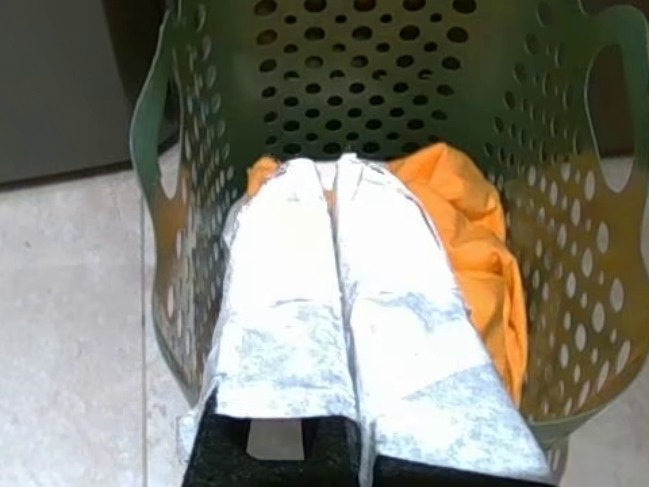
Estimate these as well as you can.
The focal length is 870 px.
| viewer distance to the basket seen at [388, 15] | 68.9 cm |
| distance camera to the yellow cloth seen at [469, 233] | 68.1 cm |
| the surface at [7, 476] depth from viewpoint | 70.8 cm |
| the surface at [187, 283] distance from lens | 54.9 cm |
